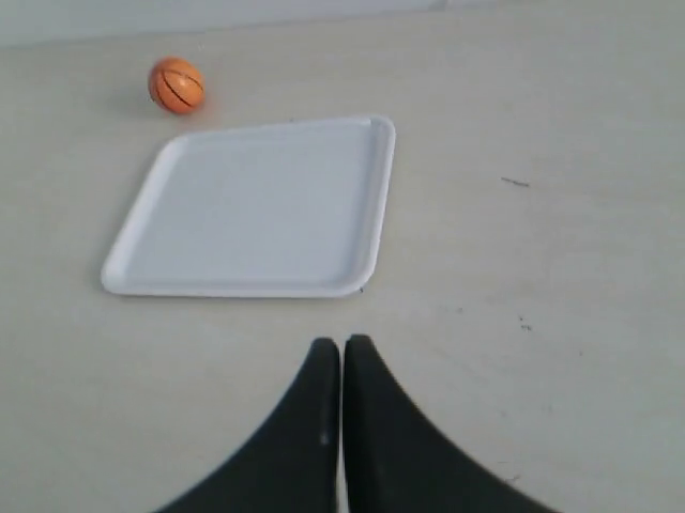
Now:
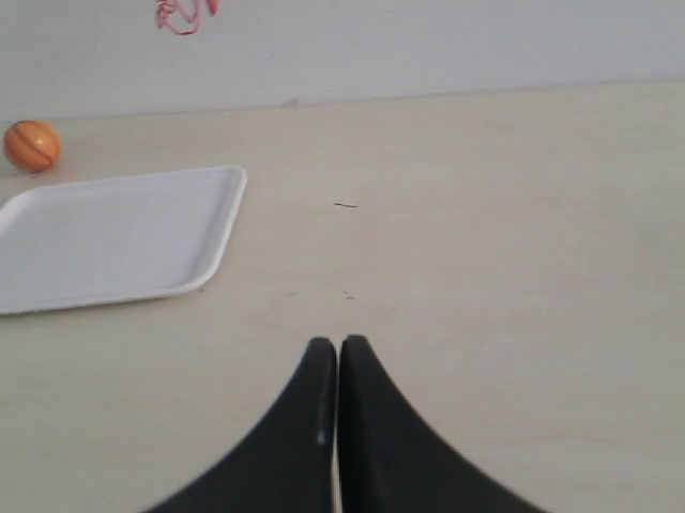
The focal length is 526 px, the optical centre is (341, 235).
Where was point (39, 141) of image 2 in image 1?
[182, 84]
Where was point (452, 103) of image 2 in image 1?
[657, 16]
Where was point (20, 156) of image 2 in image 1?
[165, 104]
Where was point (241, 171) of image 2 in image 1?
[389, 125]
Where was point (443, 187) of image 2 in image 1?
[643, 165]
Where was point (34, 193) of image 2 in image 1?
[183, 144]
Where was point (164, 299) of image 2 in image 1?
[322, 298]
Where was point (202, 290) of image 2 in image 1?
[360, 290]
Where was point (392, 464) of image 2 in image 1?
on the gripper
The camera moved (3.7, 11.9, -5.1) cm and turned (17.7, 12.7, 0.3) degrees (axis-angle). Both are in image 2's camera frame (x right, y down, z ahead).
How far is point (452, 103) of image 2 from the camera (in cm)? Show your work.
Same point in image 1: (657, 16)
Lens distortion: small
Without the rotation = (657, 16) rotated by (-17.7, -12.7, -0.3) degrees = (498, 201)
Parallax in y = 201 - 103 = 98 px
Pixels from centre = 201 - 235 = -34 px
Depth = (focal length × move down - pixels from centre × move ahead) / parallax = (526 × 11.9 - (-34) × (-5.1)) / 98 = (6259.4 - 173.4) / 98 = 6086 / 98 = 62.1 cm
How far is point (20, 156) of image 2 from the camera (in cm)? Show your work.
Same point in image 1: (165, 104)
Lens distortion: small
Without the rotation = (165, 104) rotated by (-17.7, -12.7, -0.3) degrees = (29, 266)
Parallax in y = 266 - 156 = 110 px
Pixels from centre = 266 - 235 = 31 px
Depth = (focal length × move down - pixels from centre × move ahead) / parallax = (526 × 11.9 - 31 × (-5.1)) / 110 = (6259.4 - (-158.1)) / 110 = 6417.5 / 110 = 58.3 cm
